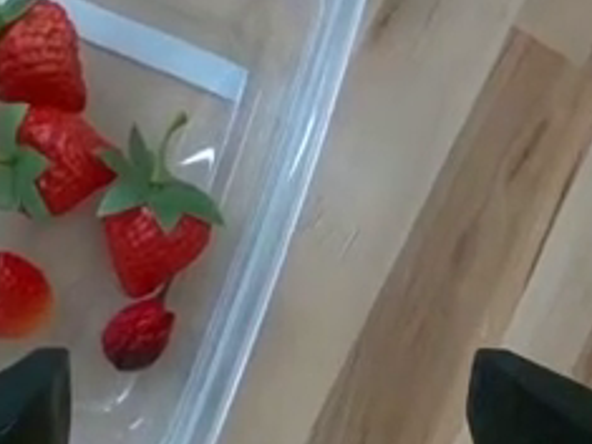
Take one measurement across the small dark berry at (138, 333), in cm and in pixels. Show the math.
Physical size ~ 2.1 cm
Opposite edges: (109, 357), (166, 311)
Size in the image = sqrt((166 - 109)**2 + (357 - 311)**2) = 73 px
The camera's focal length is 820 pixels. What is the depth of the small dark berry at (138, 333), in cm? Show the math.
Depth = focal length * physical size / size in the image = 820 * 2.1 / 73 = 23.6 cm
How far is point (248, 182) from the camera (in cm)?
26.5
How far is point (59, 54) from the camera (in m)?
0.232
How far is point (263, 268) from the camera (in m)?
0.208
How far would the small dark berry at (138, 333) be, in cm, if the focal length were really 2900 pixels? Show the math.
Depth = focal length * physical size / size in the image = 2900 * 2.1 / 73 = 83.4 cm
